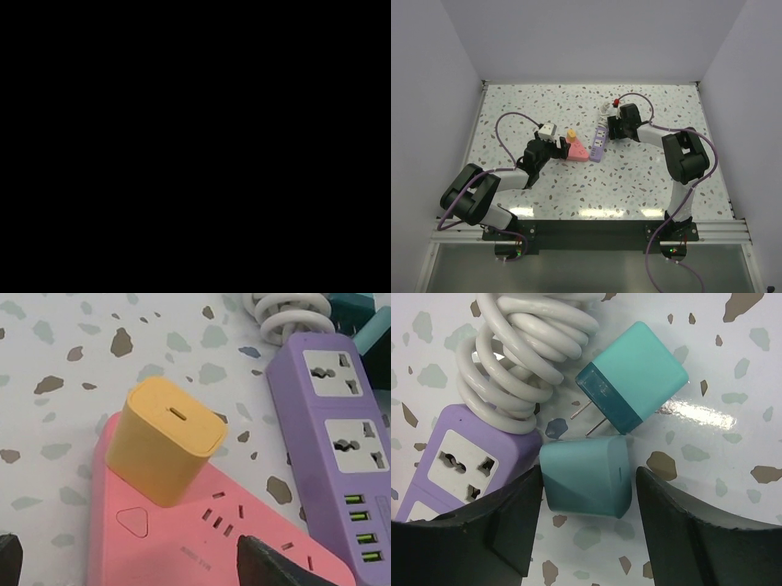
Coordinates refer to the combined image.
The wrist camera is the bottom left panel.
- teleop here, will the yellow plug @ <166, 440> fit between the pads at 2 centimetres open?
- No.
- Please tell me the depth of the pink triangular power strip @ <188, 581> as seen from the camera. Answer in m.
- Its depth is about 0.182 metres.
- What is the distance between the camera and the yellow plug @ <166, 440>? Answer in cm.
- I'd estimate 17.1 centimetres.
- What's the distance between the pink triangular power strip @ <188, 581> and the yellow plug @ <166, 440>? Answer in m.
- I'd say 0.061 metres.
